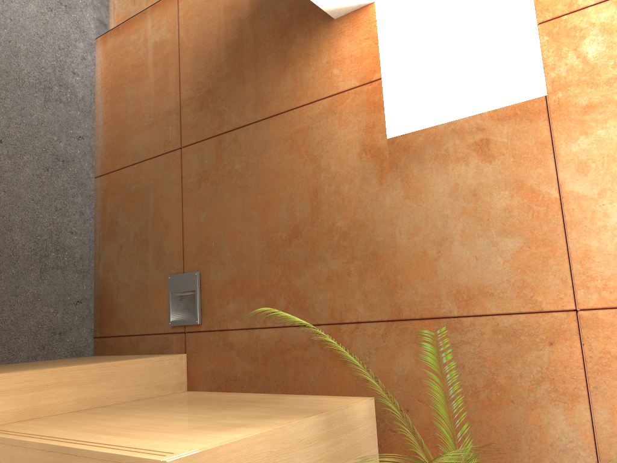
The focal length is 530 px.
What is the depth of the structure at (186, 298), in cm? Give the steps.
Opposite edges: (184, 273), (184, 325)
Physical size ≈ 26.7 cm
Apparent size = 325 − 273 = 52 px
Depth = focal length × physical size ÷ apparent size = 530 × 26.7 ÷ 52 = 272.1 cm
